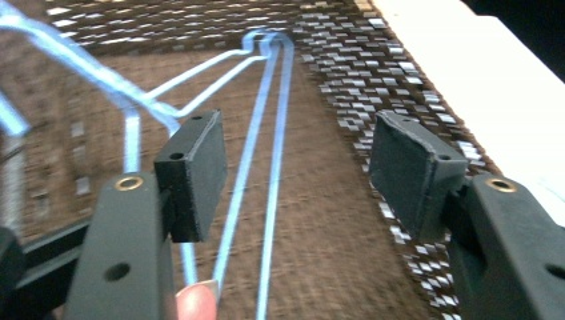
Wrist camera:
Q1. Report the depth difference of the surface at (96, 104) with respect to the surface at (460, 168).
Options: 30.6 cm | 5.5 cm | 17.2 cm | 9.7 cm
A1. 17.2 cm

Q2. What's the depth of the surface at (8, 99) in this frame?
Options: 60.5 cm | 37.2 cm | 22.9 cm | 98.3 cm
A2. 22.9 cm

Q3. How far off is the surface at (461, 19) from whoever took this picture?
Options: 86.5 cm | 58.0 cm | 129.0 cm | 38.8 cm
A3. 58.0 cm

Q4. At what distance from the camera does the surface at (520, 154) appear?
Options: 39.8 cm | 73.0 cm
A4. 39.8 cm

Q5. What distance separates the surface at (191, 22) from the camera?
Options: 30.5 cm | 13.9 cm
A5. 30.5 cm

